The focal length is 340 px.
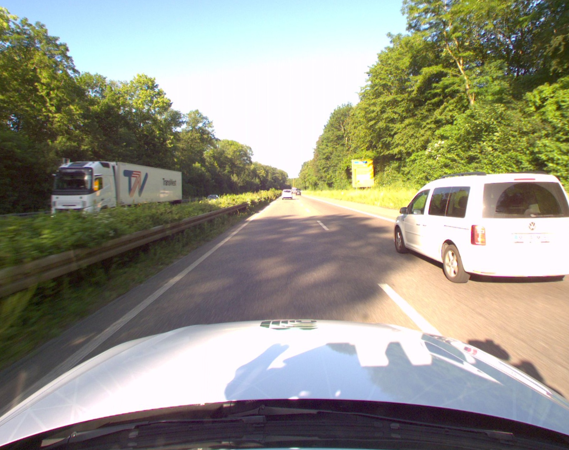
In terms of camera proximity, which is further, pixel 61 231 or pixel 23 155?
pixel 23 155

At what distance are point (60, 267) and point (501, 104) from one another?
25943mm

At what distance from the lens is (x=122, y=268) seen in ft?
21.9

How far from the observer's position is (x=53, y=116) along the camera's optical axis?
34.3 m

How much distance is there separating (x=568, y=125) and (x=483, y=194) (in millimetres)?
13473

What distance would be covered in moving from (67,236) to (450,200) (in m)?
6.00

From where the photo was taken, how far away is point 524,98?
62.8 ft

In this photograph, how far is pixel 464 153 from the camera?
23.3m

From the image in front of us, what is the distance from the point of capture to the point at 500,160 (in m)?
19.2

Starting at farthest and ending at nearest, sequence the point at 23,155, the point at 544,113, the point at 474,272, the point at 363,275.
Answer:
the point at 23,155 > the point at 544,113 > the point at 363,275 > the point at 474,272

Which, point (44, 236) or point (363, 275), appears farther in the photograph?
point (363, 275)

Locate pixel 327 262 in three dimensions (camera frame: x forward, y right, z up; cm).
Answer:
(754, 93, -77)

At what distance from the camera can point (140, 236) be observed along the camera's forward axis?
284 inches

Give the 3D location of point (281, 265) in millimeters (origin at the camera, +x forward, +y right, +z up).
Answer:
(7398, -64, -818)

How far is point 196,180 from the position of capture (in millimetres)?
74063

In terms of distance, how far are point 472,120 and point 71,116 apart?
118ft

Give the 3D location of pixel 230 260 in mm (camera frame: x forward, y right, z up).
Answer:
(7882, -1200, -755)

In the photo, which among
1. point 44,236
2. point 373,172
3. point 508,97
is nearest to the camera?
point 44,236

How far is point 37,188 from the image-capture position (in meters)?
25.7

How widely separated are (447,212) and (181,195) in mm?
32737

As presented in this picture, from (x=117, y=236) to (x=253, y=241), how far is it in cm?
516

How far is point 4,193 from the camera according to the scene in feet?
77.6

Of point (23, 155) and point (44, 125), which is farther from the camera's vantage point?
point (44, 125)
